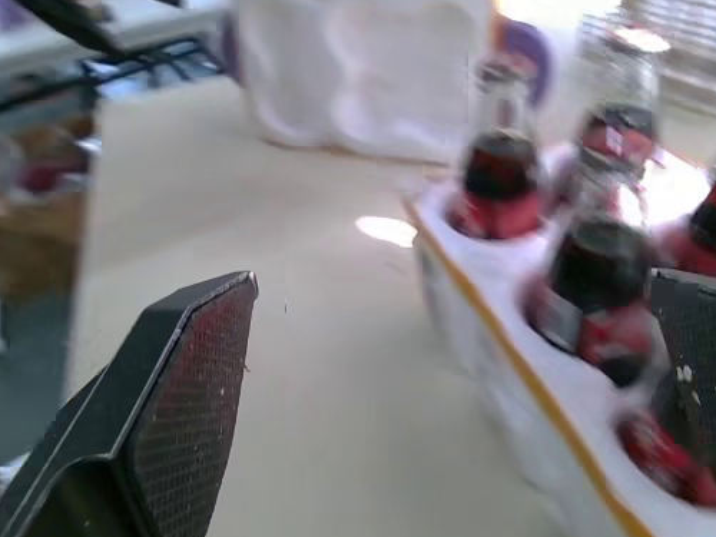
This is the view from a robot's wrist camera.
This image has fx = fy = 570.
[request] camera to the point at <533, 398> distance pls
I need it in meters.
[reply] Around 0.247 m
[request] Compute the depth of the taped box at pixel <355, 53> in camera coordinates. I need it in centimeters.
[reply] Around 52.1 cm
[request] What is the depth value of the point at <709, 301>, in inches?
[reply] Around 3.3 in
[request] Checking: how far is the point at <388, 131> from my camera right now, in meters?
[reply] Around 0.561 m
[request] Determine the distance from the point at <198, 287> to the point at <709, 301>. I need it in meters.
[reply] Around 0.078 m
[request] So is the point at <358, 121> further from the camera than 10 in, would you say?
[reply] Yes
